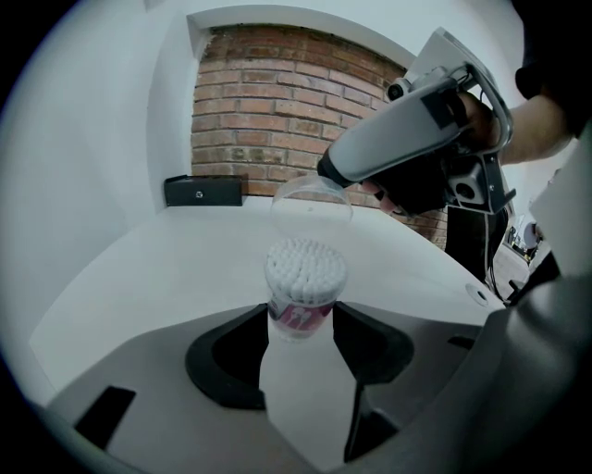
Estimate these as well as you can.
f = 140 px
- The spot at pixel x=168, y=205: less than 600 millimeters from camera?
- Yep.
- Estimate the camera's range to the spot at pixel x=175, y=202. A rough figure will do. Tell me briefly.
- Its depth is about 327 millimeters.
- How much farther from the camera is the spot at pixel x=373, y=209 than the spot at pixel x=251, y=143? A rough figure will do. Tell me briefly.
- Something like 163 millimeters.
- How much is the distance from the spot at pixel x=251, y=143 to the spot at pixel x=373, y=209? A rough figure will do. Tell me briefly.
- roughly 562 millimeters
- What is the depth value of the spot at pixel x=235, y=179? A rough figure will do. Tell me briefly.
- The camera is 357 millimeters from the spot at pixel x=235, y=179.
